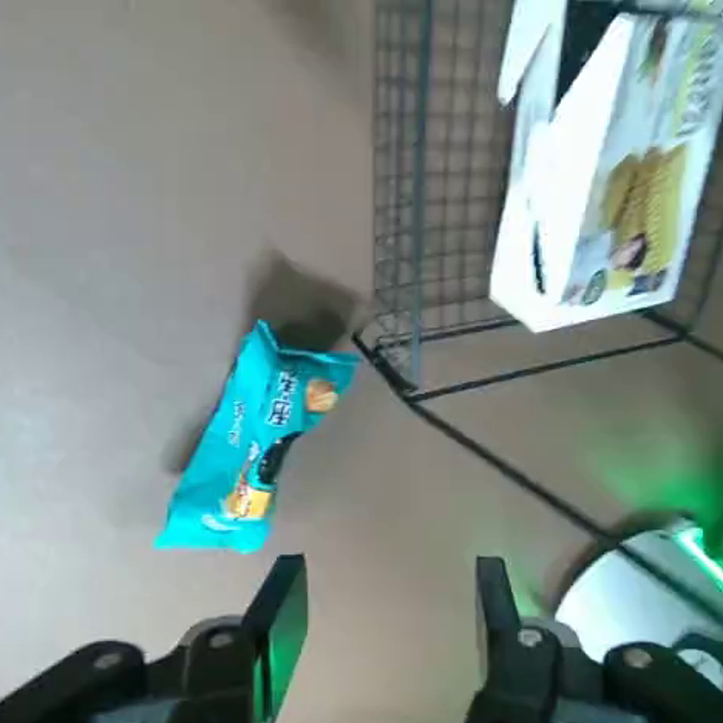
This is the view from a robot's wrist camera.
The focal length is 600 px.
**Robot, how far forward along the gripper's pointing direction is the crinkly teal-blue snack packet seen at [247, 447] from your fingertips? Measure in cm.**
About 10.8 cm, forward only.

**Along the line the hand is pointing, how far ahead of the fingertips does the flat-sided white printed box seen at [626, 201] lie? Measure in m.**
About 0.124 m, forward only.

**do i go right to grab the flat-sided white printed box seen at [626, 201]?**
yes

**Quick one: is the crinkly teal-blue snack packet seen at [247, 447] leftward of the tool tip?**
yes

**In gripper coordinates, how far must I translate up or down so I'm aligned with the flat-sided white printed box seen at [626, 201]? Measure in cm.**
Move the gripper 11.7 cm up.

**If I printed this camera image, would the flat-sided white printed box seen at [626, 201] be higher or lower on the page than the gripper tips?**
The flat-sided white printed box seen at [626, 201] is higher in the camera image.

